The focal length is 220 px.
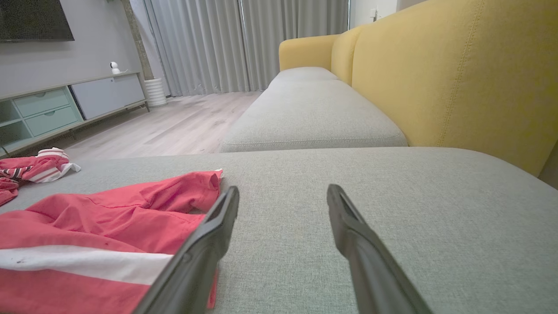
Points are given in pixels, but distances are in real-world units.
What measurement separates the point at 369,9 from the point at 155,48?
323.4cm

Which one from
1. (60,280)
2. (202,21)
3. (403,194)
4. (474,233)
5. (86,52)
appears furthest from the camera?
(202,21)

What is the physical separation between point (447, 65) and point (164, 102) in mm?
3523

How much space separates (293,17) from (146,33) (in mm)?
2240

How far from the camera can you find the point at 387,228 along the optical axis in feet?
0.740

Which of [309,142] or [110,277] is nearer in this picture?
[110,277]

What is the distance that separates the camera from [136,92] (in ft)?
8.849

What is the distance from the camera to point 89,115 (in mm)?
2074

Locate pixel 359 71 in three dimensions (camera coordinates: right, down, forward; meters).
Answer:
(0.464, -0.494, 1.298)

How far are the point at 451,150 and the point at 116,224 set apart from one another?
1.793ft

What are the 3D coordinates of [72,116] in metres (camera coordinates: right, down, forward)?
(-1.845, -0.365, 1.926)

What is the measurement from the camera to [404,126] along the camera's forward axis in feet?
2.175

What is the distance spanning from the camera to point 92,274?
0.579 feet

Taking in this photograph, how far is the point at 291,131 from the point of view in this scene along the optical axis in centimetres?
63.6

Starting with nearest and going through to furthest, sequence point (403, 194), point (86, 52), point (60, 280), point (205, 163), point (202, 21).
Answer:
point (60, 280) → point (403, 194) → point (205, 163) → point (86, 52) → point (202, 21)

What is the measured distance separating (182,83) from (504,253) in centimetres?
434.3

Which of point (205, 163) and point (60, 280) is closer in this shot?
point (60, 280)

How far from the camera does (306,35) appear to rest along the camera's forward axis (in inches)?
133.59

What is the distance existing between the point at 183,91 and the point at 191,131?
2323 mm

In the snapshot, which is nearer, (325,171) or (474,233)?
(474,233)

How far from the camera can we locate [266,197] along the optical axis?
28.7 cm

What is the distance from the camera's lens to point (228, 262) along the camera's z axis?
20.2 centimetres

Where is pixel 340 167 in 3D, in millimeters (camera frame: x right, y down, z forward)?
(99, 17, 352)
